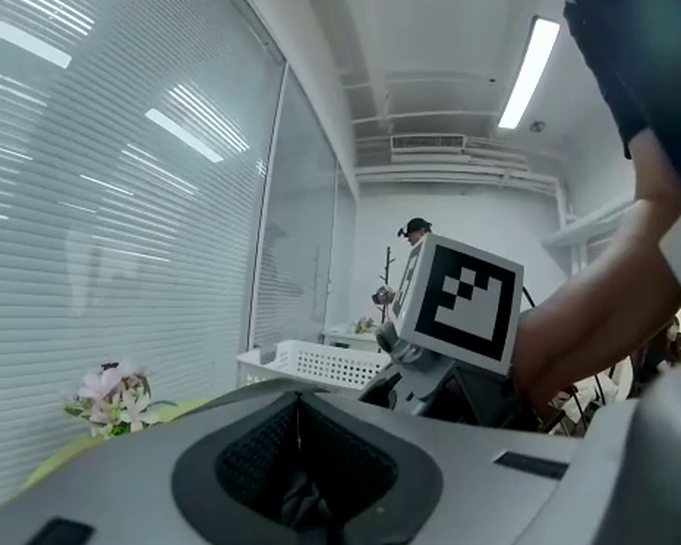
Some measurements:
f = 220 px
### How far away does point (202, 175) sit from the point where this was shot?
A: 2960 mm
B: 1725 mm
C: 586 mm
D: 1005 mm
C

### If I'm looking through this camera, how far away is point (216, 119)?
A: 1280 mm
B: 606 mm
B

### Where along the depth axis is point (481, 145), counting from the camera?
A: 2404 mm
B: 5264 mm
A

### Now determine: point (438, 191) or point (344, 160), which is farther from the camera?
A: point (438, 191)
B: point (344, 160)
A

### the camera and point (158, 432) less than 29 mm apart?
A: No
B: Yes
A

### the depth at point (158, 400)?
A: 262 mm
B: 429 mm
B

